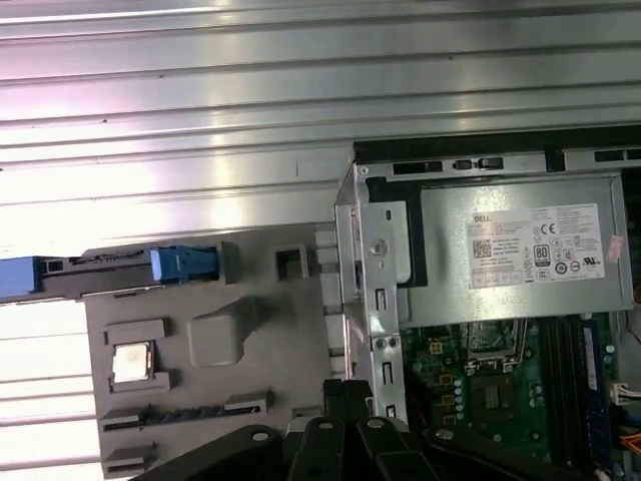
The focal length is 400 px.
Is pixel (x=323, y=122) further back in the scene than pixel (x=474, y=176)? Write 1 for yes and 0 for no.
1
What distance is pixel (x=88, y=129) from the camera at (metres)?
About 0.381 m from the camera.
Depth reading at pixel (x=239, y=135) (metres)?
It's 0.383 m away.
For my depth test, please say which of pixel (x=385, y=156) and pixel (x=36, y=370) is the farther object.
Pixel (x=36, y=370), by depth.
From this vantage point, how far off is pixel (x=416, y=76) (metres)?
Its depth is about 0.389 m.
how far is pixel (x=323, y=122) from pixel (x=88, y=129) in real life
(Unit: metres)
They're about 0.227 m apart.
